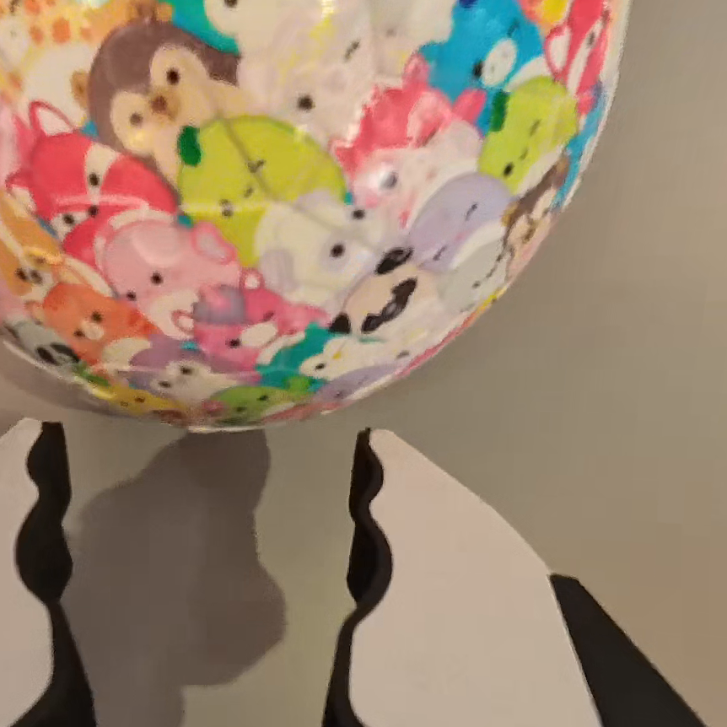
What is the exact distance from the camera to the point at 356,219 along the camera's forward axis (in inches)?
3.47

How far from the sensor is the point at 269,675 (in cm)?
17.5

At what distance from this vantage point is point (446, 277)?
103 millimetres

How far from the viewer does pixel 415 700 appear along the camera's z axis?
0.071 meters

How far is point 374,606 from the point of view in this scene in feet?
0.274

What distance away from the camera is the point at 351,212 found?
0.088 m

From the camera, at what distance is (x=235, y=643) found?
17.5 cm

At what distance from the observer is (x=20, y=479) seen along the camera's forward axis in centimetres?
9.5
